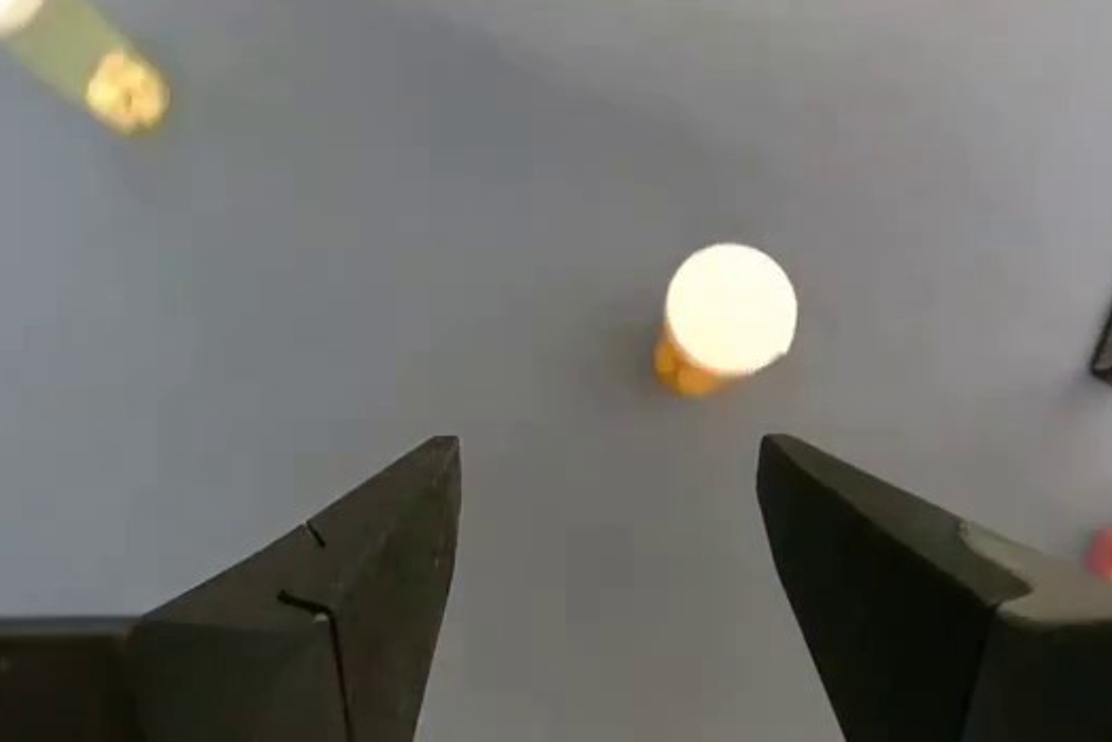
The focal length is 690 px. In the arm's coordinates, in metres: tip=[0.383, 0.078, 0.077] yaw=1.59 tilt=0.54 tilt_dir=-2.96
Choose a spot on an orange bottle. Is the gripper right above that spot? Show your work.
Orange bottle: pixel (719, 322)
Spot straight below the gripper: (628, 470)
Offset right in the picture: about 0.019 m
Offset up in the picture: about 0.031 m
Picture right, in the arm's axes = (cos(yaw), sin(yaw)) = (cos(1.59), sin(1.59)) = (-0.019, 1.000)
Picture up, in the arm's axes = (-sin(yaw), cos(yaw)) = (-1.000, -0.019)
Move = offset right * picture right + offset up * picture up = 0.019 * (-0.019, 1.000) + 0.031 * (-1.000, -0.019) = (-0.031, 0.018) m
New position = tip + move = (0.383, 0.078) + (-0.031, 0.018) = (0.352, 0.096) m
Length of the move = sqrt((-0.031)^2 + 0.018^2) = 0.036 m
Lined up (within 0.02 m)? 0.036 >= 0.02, so no
